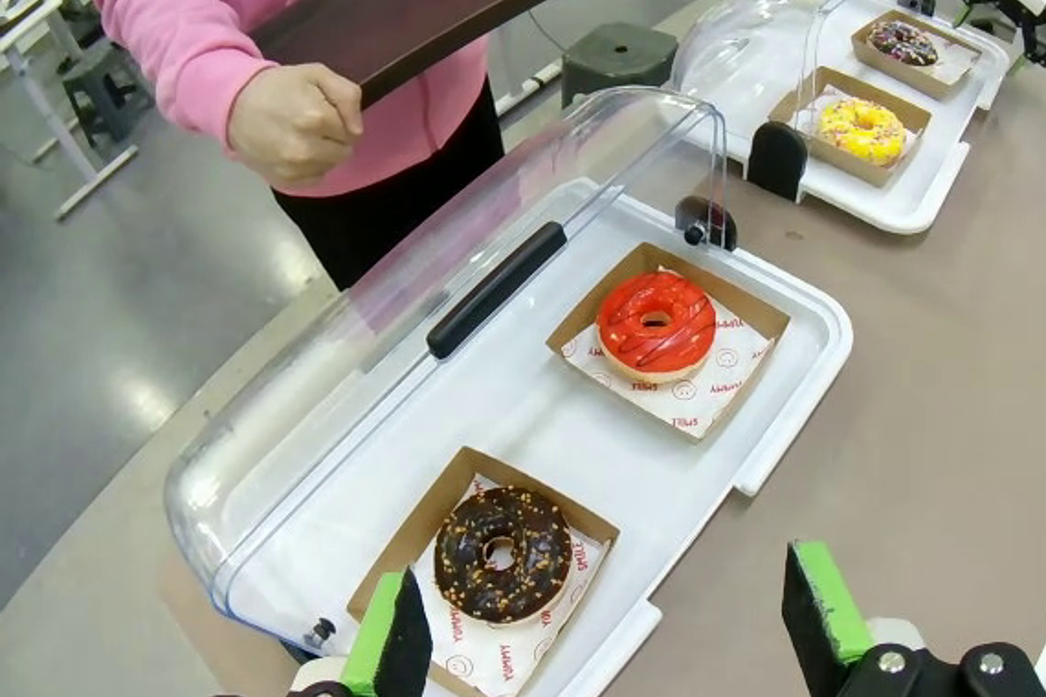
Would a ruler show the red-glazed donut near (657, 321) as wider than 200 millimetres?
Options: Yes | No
No
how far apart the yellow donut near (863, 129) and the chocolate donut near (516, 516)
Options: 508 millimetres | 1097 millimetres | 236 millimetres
508 millimetres
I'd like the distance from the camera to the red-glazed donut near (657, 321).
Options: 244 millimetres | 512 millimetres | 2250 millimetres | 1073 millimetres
512 millimetres
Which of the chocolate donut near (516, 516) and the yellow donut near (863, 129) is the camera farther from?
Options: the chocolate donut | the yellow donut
the yellow donut
